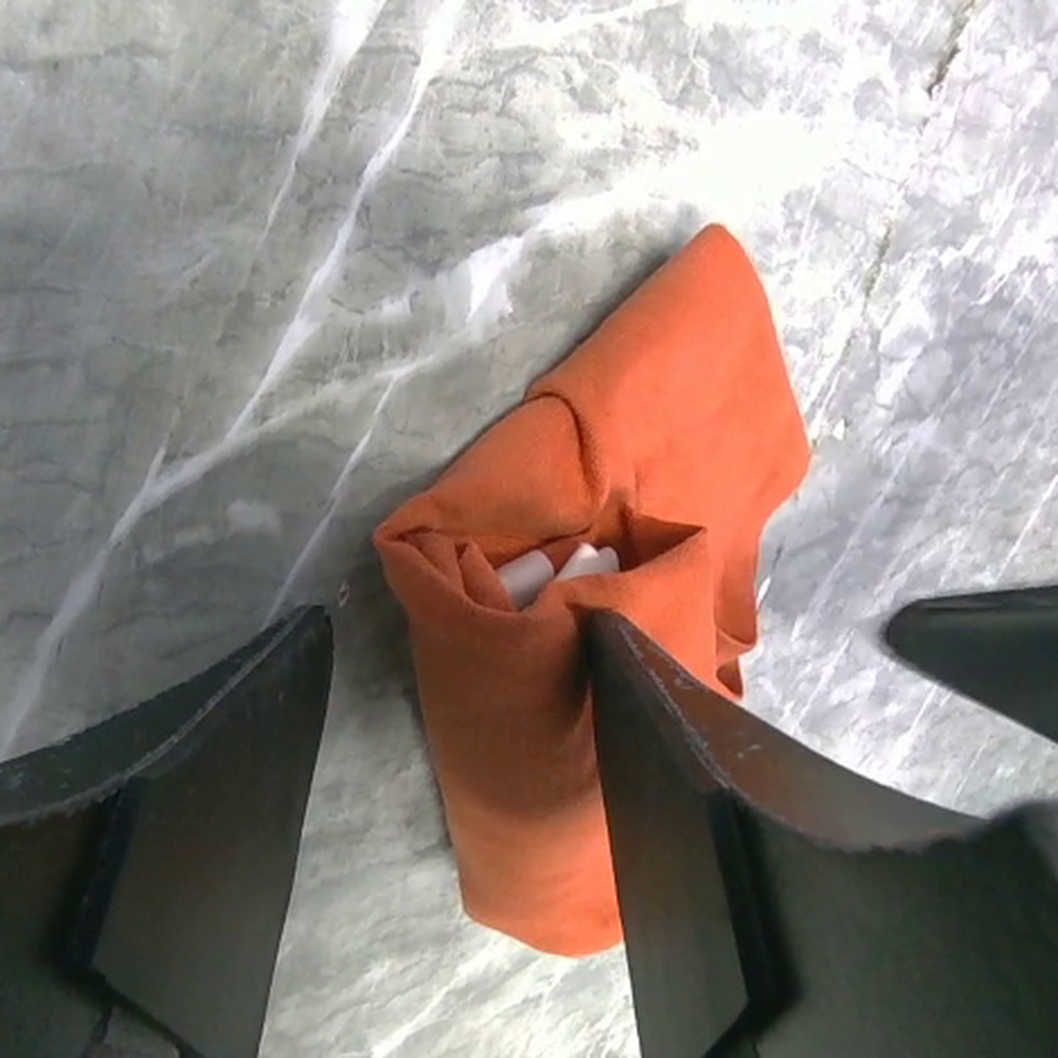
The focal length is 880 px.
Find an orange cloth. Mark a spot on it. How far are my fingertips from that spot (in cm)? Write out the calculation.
Where the fingertips would meet: at (454, 628), depth ~ 14.9 cm
Orange cloth: at (656, 449), depth ~ 16.8 cm
Ahead = object depth - fingertip depth = 16.8 - 14.9 = 1.9 cm
Right of the fingertips ~ 3.7 cm
Down from the fingertips ~ -3.2 cm
Straight-line distance = sqrt(ahead**2 + right**2 + down**2) = sqrt(1.9**2 + 3.7**2 + (-3.2)**2) = 5.2 cm
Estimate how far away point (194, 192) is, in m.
0.119
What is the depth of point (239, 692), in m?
0.103
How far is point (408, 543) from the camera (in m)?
0.147
